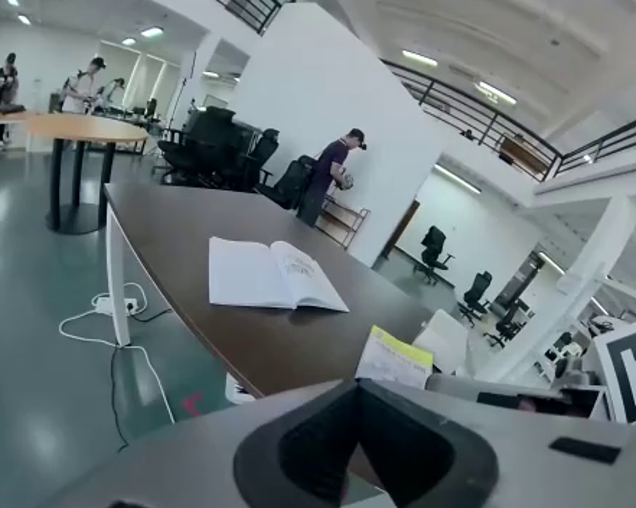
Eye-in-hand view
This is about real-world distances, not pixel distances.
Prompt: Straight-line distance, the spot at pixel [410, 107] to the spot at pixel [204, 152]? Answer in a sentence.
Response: Taking depth into account, the spot at pixel [410, 107] and the spot at pixel [204, 152] are 2.72 metres apart.

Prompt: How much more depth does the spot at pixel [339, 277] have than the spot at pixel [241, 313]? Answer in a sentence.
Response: From the viewpoint, the spot at pixel [339, 277] is farther than the spot at pixel [241, 313] by approximately 0.35 metres.

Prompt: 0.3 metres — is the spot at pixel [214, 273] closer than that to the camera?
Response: No

